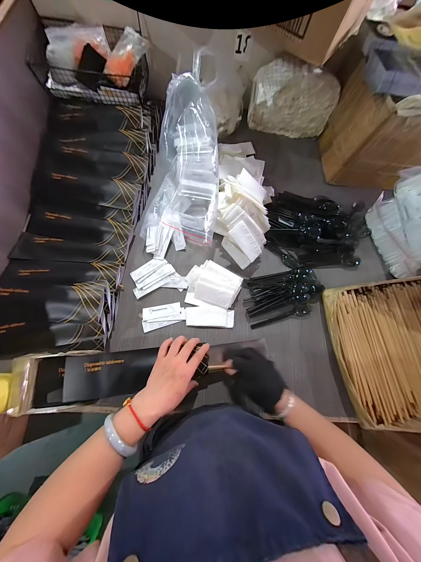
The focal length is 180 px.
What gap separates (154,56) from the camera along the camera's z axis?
55.6cm

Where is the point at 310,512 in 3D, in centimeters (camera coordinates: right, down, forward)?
(9.7, 22.3, 17.6)

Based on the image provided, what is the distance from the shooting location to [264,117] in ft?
1.980

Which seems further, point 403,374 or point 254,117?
point 254,117

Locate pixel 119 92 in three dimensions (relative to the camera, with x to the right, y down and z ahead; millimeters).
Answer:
(-254, -525, 507)

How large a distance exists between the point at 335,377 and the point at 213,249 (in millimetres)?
443

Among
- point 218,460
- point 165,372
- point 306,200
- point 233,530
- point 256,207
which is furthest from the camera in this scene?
point 306,200

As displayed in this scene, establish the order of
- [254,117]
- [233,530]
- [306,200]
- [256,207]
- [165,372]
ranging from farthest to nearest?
[254,117]
[306,200]
[256,207]
[165,372]
[233,530]

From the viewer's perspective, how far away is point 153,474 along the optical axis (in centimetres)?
21.5

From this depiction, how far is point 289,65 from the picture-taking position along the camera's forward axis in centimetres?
52.2

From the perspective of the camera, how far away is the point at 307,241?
19.95 inches

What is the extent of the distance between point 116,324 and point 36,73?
685 mm

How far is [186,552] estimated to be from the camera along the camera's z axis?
0.500 feet

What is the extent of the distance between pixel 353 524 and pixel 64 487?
1.076 feet

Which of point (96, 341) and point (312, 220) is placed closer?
point (96, 341)

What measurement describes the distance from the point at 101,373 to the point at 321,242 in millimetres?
611

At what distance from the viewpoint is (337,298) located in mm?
447

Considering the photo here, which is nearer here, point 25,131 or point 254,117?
point 25,131

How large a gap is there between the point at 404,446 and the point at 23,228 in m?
1.218

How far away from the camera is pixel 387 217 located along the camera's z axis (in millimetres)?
518

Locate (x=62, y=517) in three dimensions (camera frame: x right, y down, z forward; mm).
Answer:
(-174, 278, 214)

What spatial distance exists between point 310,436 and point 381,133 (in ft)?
2.242

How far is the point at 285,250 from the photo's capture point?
1.697 feet
